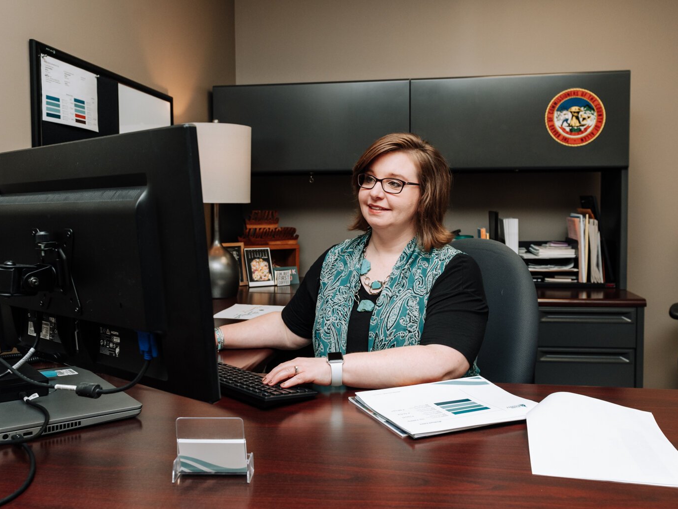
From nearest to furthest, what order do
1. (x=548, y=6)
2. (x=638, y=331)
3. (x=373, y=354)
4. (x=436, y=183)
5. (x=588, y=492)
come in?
1. (x=588, y=492)
2. (x=373, y=354)
3. (x=436, y=183)
4. (x=638, y=331)
5. (x=548, y=6)

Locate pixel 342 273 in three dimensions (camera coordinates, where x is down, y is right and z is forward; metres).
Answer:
(0.05, 0.01, 1.64)

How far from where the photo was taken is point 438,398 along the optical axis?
1076mm

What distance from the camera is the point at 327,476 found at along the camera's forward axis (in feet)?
2.59

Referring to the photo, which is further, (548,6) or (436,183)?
(548,6)

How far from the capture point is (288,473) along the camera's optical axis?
80cm

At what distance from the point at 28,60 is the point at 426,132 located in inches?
71.1

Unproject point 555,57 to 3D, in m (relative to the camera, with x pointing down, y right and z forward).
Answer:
(-1.08, 1.19, 3.20)

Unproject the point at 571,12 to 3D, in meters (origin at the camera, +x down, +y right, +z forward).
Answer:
(-1.32, 1.27, 3.18)

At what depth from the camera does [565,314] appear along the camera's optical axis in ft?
8.56

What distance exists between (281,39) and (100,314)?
115 inches

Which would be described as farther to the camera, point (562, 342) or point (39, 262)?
point (562, 342)

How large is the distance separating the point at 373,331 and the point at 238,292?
1308mm

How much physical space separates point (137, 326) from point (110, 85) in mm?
1533

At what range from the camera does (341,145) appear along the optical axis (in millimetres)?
2920

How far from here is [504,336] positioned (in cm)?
153

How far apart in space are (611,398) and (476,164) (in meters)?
1.86

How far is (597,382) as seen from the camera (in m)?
2.64

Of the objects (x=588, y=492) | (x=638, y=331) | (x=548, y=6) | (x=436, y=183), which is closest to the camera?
(x=588, y=492)

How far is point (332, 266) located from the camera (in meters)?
1.67

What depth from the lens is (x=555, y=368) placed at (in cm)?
266

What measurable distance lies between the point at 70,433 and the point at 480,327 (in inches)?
36.1
